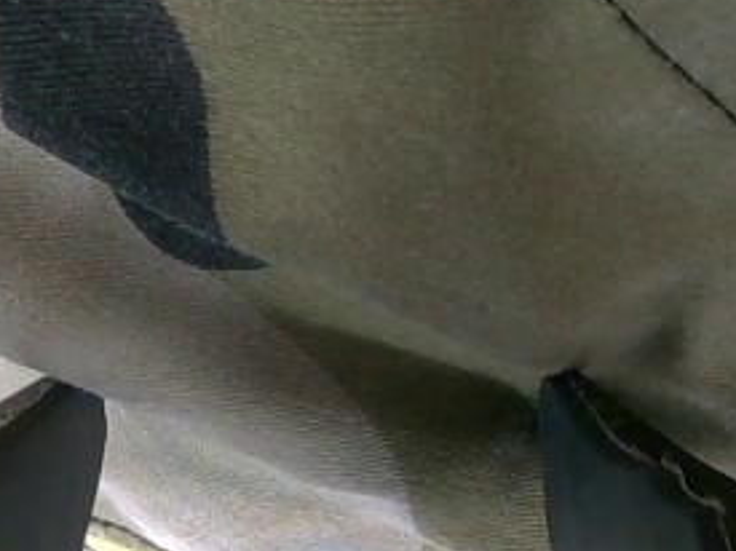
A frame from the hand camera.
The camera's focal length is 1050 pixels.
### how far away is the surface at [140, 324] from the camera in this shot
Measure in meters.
approximately 0.128 meters

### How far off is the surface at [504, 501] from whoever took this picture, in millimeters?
approximately 142 millimeters

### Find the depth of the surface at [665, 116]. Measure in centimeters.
approximately 9.2 centimeters

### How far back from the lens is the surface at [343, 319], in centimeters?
approximately 12.3 centimeters

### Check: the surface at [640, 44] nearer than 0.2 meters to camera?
yes

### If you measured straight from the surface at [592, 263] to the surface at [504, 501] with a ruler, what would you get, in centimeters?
approximately 4.7 centimeters

